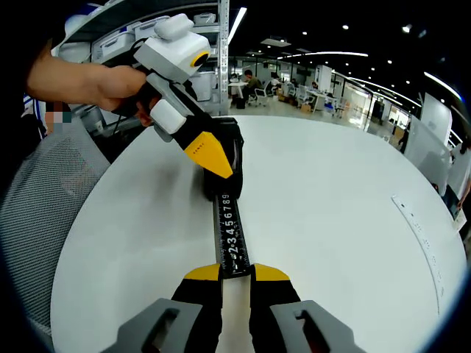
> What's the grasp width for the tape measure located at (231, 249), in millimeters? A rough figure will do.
Around 25 millimetres, I'd say.
